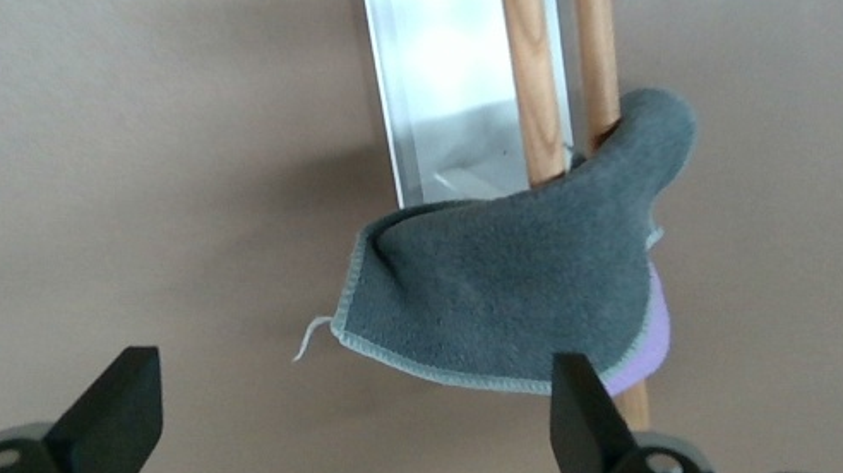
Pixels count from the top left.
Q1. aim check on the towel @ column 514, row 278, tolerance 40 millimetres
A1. no

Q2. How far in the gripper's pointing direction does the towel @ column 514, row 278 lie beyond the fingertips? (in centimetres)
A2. approximately 10 centimetres

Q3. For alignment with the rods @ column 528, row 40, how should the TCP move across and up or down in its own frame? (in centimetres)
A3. right 6 centimetres / up 9 centimetres

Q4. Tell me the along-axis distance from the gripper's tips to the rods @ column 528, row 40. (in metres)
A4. approximately 0.09 metres

